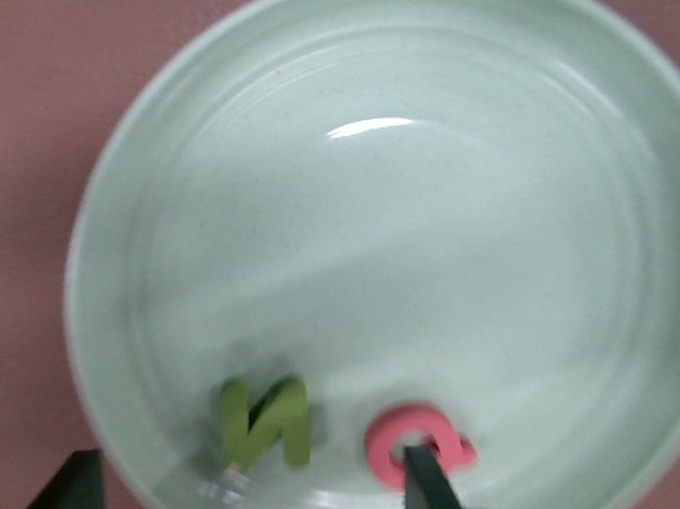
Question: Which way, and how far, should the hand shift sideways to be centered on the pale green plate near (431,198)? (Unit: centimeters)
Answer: Around 5.6 cm right.

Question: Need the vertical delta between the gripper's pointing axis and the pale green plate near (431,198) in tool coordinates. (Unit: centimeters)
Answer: Nudge it 7.7 cm up.

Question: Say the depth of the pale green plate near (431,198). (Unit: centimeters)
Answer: It's about 17.6 cm away.

